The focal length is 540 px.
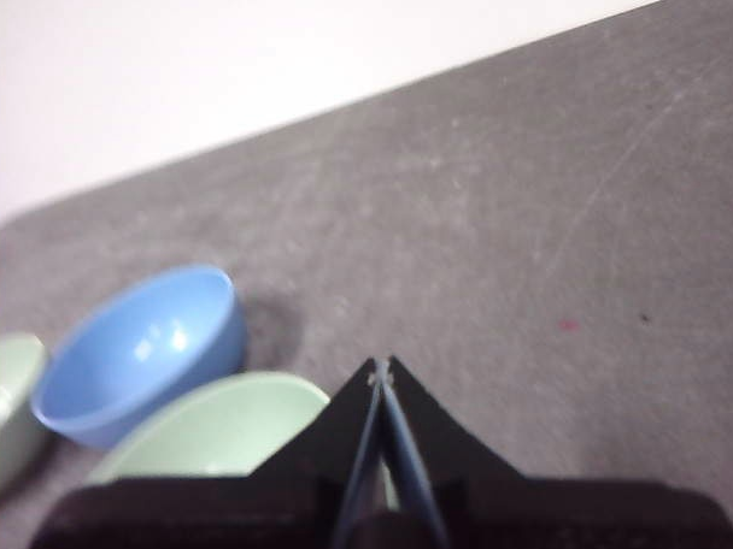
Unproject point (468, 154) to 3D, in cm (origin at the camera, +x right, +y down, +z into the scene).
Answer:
(9.5, -11.3, 50.5)

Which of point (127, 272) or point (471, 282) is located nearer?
point (471, 282)

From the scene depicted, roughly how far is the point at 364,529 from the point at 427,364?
0.241m

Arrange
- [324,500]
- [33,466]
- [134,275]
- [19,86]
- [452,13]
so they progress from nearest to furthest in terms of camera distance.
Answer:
[324,500], [33,466], [134,275], [452,13], [19,86]

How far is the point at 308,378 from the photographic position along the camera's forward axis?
0.345 meters

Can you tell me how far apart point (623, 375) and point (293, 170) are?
476 millimetres

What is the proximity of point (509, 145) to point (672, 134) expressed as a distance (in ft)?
0.436

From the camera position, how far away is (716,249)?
295 mm

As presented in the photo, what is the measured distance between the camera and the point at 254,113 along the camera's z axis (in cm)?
80.5

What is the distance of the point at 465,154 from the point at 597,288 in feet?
0.776

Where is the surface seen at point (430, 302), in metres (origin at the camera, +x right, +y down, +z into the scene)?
(0.042, 0.019, 0.355)

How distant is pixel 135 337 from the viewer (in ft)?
1.332

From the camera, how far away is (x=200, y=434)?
288mm

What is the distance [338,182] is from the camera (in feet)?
1.875

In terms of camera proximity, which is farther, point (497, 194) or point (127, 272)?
point (127, 272)

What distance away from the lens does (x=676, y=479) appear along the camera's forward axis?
0.212 meters

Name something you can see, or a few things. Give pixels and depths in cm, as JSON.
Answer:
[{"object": "blue bowl", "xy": [145, 352], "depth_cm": 40.6}]

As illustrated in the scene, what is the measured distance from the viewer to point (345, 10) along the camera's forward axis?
27.13 inches
